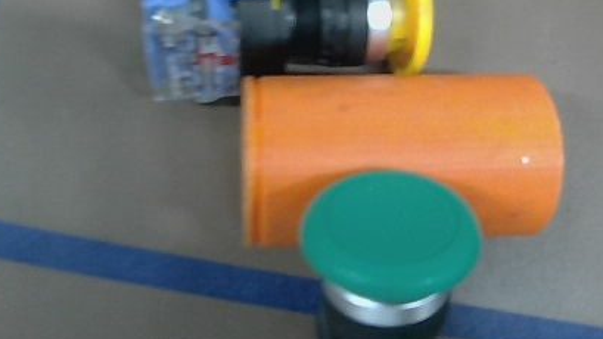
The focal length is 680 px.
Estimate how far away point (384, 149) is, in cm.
17.2
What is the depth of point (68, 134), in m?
0.201
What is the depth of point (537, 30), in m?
0.229
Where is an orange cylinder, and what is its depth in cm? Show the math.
Location: (476, 133)
Opposite edges: (241, 162), (561, 153)
Apparent size = √((561 − 241)² + (162 − 153)²) = 320 px
Actual size ≈ 8.3 cm
Depth = focal length × actual size ÷ apparent size = 680 × 8.3 ÷ 320 = 17.6 cm
